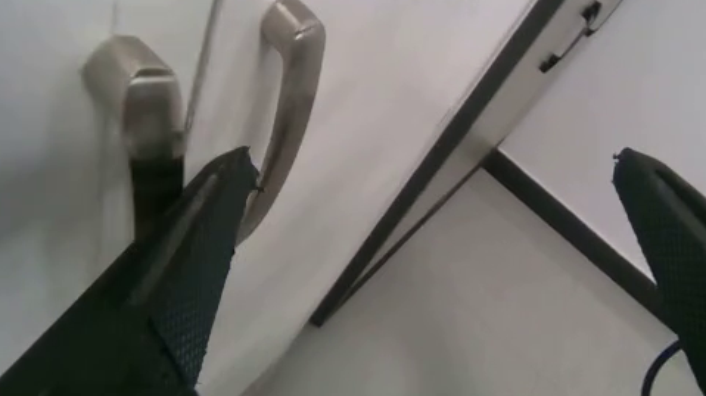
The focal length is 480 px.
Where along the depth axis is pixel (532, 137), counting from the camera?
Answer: around 112.4 centimeters
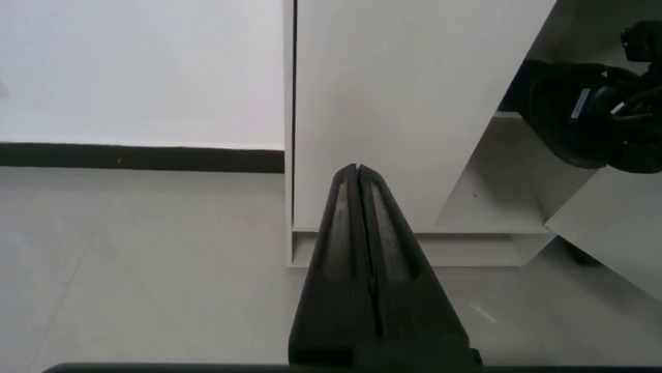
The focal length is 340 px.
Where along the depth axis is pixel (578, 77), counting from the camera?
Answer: around 35.7 centimeters
